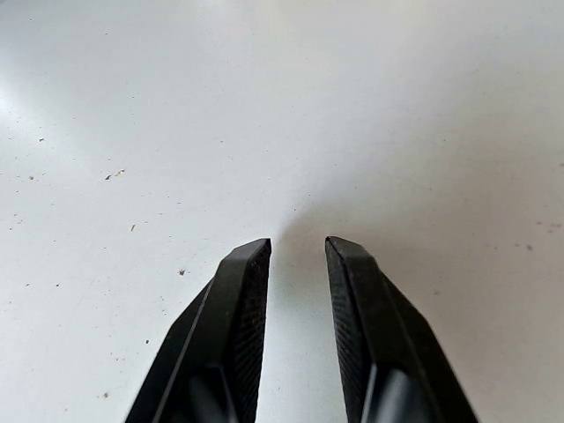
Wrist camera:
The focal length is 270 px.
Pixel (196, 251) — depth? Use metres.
That's 0.117 m.
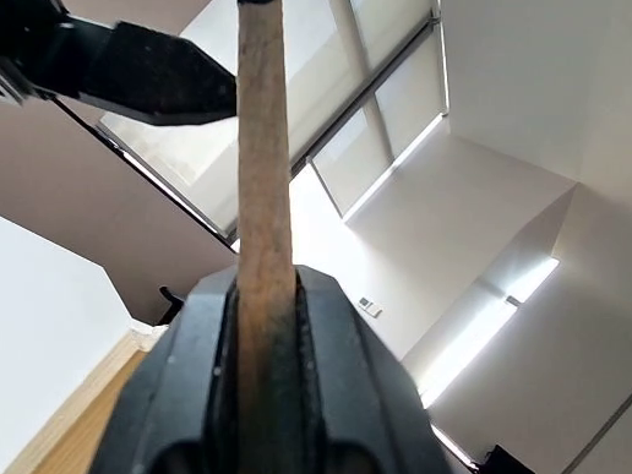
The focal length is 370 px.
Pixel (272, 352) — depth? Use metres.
That's 0.074 m.
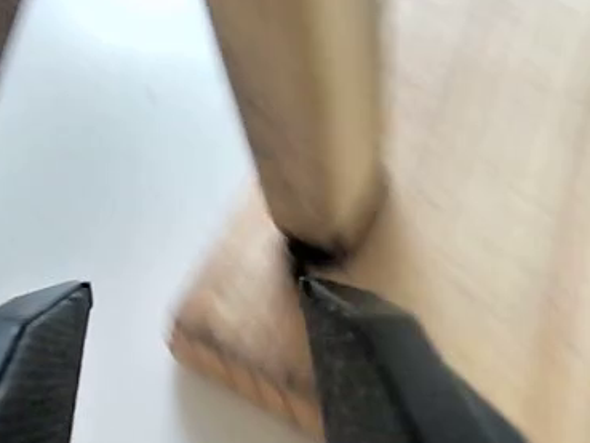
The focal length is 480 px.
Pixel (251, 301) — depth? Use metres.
That's 0.116 m.
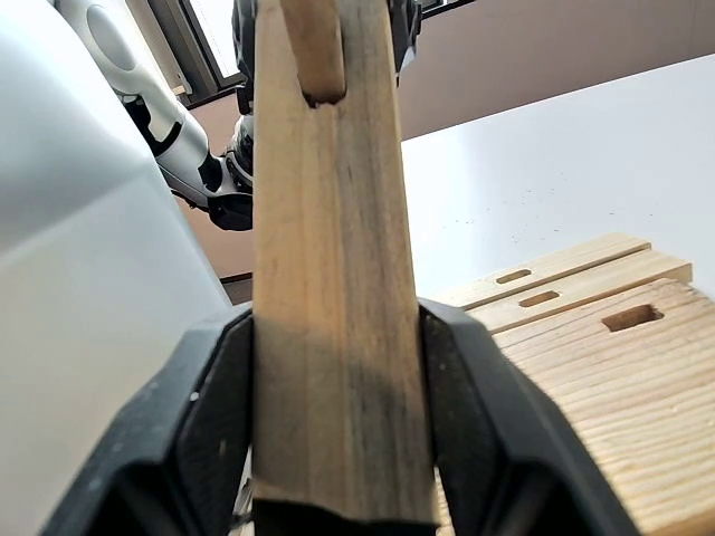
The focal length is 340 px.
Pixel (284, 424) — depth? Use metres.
That's 0.077 m.
